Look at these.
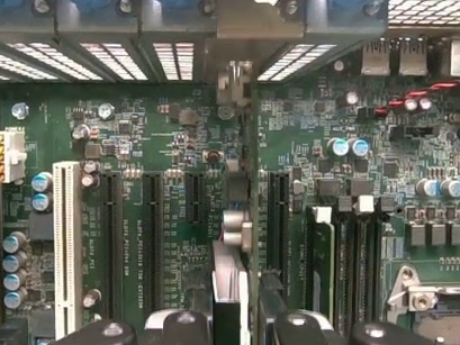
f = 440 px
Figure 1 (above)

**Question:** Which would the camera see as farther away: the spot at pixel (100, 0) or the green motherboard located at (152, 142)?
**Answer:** the green motherboard located at (152, 142)

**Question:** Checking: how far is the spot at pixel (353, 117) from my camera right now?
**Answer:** approx. 22.3 cm

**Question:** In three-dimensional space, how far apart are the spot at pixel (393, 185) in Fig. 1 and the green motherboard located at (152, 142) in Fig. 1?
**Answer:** approx. 12.3 cm

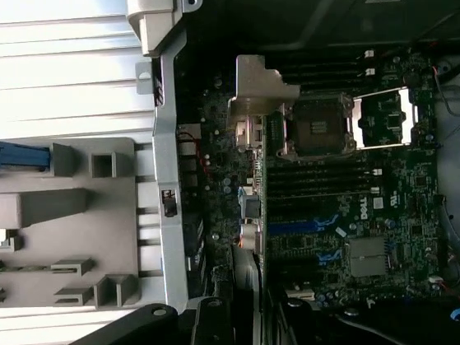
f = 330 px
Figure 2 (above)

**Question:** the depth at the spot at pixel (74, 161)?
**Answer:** approx. 39.8 cm

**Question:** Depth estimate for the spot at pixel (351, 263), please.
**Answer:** approx. 38.2 cm

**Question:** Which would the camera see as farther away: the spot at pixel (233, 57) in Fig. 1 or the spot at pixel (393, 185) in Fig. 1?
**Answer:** the spot at pixel (393, 185) in Fig. 1

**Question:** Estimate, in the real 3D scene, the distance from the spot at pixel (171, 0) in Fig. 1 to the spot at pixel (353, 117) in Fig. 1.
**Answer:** approx. 14.5 cm

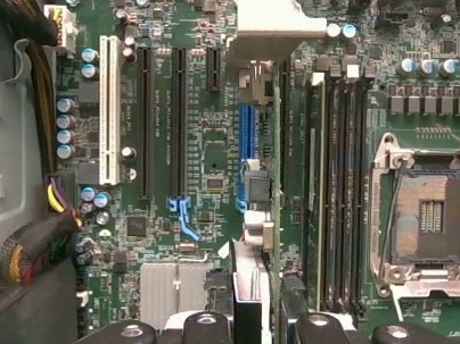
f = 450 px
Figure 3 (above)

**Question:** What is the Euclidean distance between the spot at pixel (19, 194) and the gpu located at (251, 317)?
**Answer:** approx. 16.4 cm

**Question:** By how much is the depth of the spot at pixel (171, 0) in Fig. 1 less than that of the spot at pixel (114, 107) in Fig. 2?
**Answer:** 30.4 cm

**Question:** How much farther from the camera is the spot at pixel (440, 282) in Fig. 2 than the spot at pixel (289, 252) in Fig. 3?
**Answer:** 10.2 cm

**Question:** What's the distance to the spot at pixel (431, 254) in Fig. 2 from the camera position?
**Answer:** approx. 38.5 cm

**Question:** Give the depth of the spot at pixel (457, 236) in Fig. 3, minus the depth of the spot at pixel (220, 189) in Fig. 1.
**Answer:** 6.0 cm

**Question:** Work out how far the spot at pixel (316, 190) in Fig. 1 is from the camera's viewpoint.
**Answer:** approx. 22.4 cm

